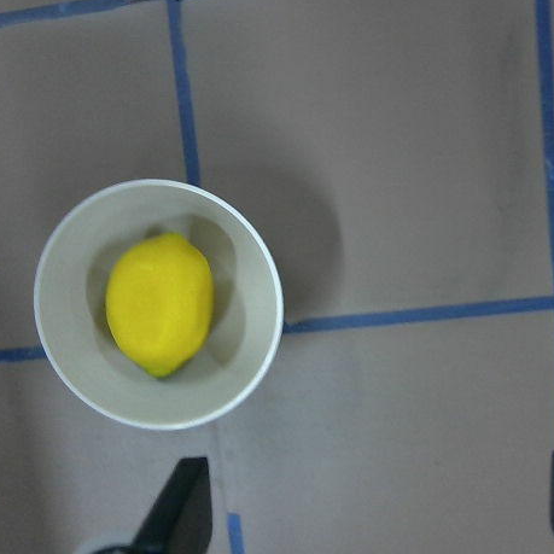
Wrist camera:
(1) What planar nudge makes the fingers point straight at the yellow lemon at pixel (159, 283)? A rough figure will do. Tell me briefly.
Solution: Go 5 in left and 1 in up.
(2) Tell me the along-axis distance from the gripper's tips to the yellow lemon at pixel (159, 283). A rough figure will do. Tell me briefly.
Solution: About 7 in.
